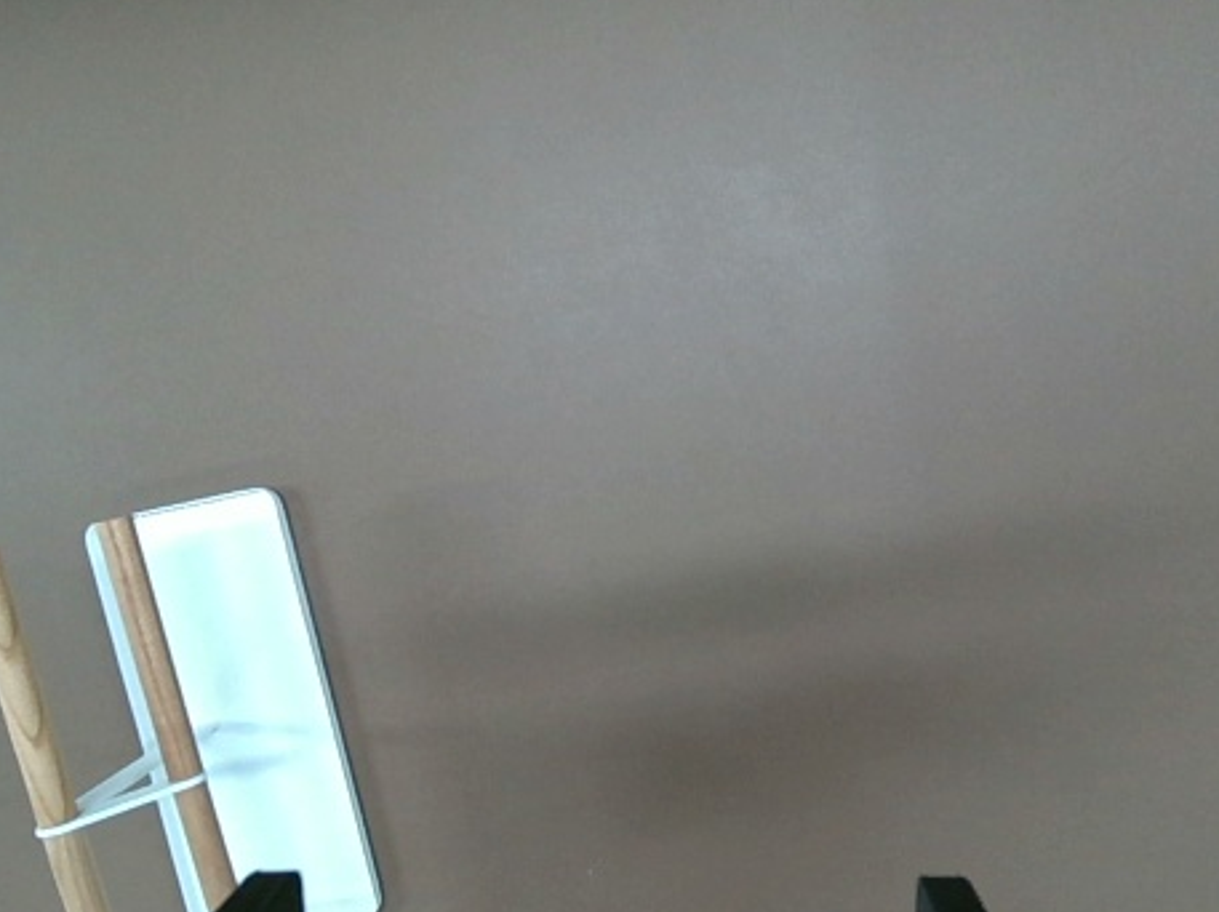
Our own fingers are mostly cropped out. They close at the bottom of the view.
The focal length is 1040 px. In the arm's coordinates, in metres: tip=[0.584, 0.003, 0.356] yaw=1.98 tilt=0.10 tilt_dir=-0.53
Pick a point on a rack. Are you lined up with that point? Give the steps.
Rack: pixel (169, 692)
Going straight down, the gripper lands at: (715, 527)
Offset right in the image ≈ -0.230 m
Offset up in the image ≈ -0.053 m
Image right, in the arm's axes = (cos(yaw), sin(yaw)) = (cos(1.98), sin(1.98)) = (-0.398, 0.917)
Image up, in the arm's axes = (-sin(yaw), cos(yaw)) = (-0.917, -0.398)
Move = offset right * image right + offset up * image up = -0.230 * (-0.398, 0.917) + (-0.053) * (-0.917, -0.398) = (0.140, -0.190) m
Target = tip + move = (0.584, 0.003) + (0.140, -0.190) = (0.724, -0.187) m
Distance to move = sqrt(0.140^2 + (-0.190)^2) = 0.236 m
Lined up (within 0.02 m)? 0.236 >= 0.02, so no
